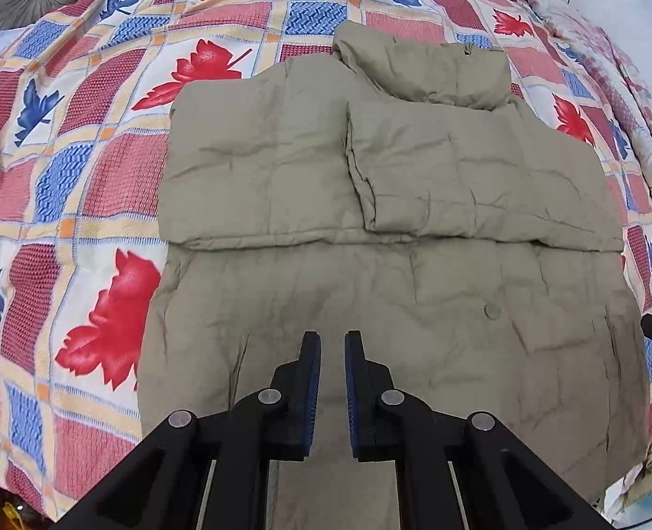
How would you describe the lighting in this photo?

The scene is brightly and fairly evenly lit.

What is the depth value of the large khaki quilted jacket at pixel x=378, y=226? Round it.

About 22 cm from the camera.

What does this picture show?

A black two-fingered gripper is held over a partly folded khaki quilted jacket lying on a colourful checked cloth with a leaf pattern.

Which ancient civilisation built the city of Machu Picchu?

The Inca civilisation built Machu Picchu in the 15th century.

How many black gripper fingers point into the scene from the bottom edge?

Two fingers

